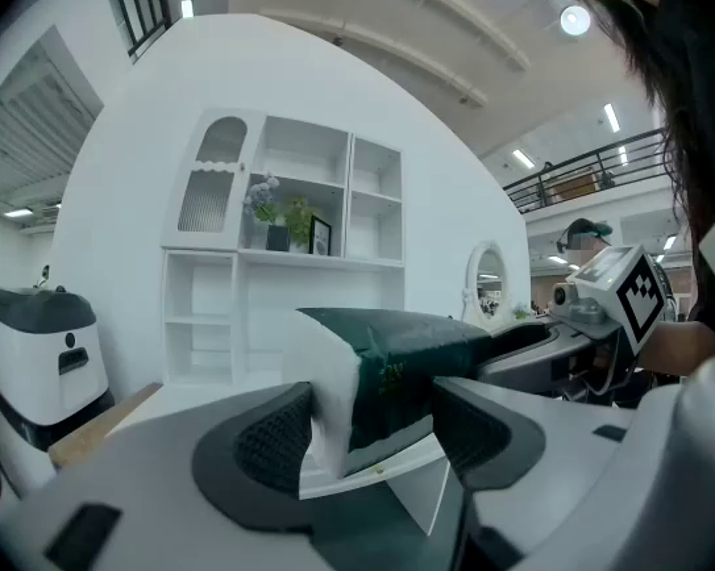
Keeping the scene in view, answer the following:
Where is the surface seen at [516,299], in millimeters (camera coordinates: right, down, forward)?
(1647, 141, 1705)

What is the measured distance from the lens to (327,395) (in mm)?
100

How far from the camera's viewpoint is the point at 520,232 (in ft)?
6.048

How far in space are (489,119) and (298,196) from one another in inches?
198.93

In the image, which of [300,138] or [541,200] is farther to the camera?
[541,200]

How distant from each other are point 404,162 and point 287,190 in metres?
0.628

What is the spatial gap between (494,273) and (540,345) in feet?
5.891

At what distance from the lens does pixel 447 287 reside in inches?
52.70

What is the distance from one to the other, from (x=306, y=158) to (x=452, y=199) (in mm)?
1128

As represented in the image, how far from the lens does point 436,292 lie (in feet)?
4.262

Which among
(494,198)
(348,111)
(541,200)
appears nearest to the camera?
(348,111)

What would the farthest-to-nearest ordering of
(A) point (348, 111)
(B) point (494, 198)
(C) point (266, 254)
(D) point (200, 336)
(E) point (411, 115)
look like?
1. (B) point (494, 198)
2. (E) point (411, 115)
3. (A) point (348, 111)
4. (D) point (200, 336)
5. (C) point (266, 254)

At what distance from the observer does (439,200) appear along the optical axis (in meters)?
1.366

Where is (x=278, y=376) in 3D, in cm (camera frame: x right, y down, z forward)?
(-36.0, 41.1, 82.2)

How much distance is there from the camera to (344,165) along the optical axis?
2.829 ft

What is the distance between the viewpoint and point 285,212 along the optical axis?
2.870 ft

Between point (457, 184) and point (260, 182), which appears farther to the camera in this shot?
point (457, 184)

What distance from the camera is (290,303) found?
96.8 cm

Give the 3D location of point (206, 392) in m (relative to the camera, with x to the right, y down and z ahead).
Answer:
(-0.542, 0.377, 0.563)

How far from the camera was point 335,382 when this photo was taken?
0.320 ft

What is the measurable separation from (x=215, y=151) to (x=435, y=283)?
140.8cm

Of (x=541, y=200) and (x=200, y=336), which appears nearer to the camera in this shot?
(x=200, y=336)

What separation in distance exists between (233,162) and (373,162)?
74.4 centimetres
